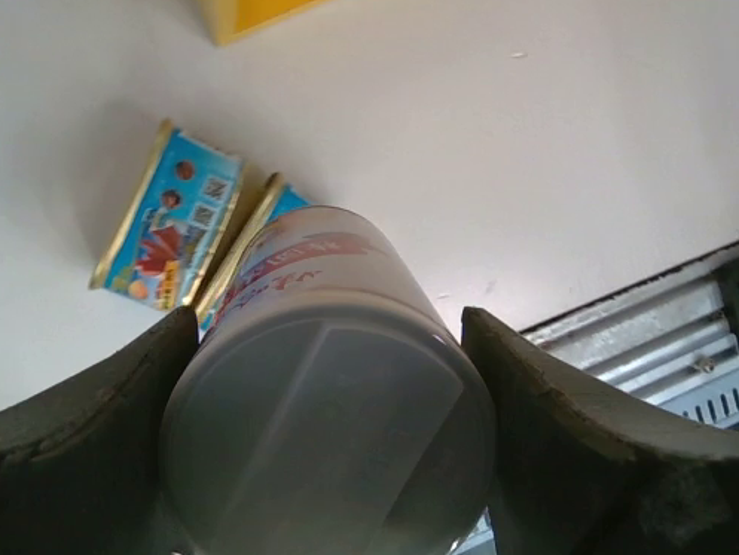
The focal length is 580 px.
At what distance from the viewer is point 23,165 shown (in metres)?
0.321

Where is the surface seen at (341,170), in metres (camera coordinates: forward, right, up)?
(0.365, -0.018, 0.068)

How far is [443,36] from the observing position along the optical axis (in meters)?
0.371

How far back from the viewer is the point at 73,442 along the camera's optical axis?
7.3 centimetres

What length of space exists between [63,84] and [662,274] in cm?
42.0

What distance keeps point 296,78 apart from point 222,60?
4.6 cm

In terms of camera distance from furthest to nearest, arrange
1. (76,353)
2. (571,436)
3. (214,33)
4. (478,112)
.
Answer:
(478,112) → (76,353) → (214,33) → (571,436)

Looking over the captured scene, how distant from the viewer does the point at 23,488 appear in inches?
2.42

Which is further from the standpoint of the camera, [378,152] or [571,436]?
[378,152]

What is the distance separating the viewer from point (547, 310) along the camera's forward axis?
410 mm

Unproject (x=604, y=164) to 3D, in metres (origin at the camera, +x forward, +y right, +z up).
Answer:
(0.408, 0.164, 0.079)

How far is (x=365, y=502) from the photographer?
0.362 feet

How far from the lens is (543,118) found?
394mm

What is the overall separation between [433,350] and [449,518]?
36 mm

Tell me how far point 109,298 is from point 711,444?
33.5cm

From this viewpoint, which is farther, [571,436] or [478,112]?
[478,112]

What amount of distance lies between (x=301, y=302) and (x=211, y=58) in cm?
28.6

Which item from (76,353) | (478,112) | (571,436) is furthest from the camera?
(478,112)

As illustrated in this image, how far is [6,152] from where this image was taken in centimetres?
31.8

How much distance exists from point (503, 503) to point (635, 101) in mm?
373

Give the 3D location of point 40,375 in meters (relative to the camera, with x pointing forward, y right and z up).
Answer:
(0.336, -0.195, -0.058)

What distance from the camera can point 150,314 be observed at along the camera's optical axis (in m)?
0.347

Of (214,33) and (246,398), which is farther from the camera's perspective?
(214,33)
